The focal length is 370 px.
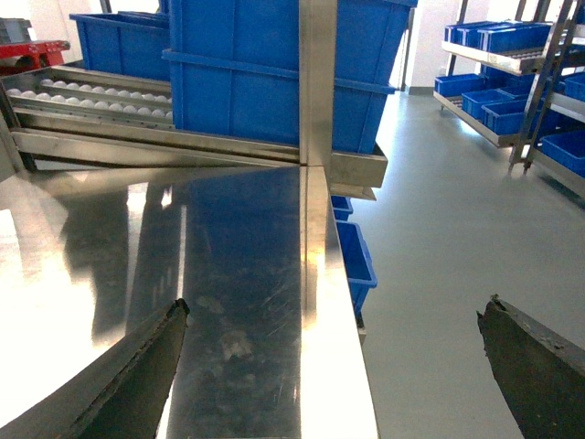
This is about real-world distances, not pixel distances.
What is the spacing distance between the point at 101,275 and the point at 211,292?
0.14 metres

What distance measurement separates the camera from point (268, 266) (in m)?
0.47

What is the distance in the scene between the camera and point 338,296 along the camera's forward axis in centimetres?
41.5

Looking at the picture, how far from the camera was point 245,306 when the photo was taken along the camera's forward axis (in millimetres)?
401

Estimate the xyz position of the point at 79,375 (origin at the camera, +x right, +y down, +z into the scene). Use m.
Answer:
(-0.043, 0.029, 0.072)

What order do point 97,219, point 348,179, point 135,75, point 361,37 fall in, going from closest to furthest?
point 97,219, point 361,37, point 348,179, point 135,75

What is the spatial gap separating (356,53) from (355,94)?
7.9 centimetres

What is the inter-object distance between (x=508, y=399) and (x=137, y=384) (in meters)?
0.09

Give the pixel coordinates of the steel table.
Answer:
(239,238)

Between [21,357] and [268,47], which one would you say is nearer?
[21,357]

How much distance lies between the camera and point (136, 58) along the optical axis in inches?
45.56

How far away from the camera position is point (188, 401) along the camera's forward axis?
30.2cm

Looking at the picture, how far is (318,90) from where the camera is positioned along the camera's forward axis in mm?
672

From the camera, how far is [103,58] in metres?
1.15

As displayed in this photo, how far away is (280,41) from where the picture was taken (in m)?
0.72

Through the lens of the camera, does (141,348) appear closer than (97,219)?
Yes

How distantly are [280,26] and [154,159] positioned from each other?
37.0 cm

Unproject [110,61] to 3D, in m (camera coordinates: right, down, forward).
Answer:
(-0.597, -0.530, 1.157)
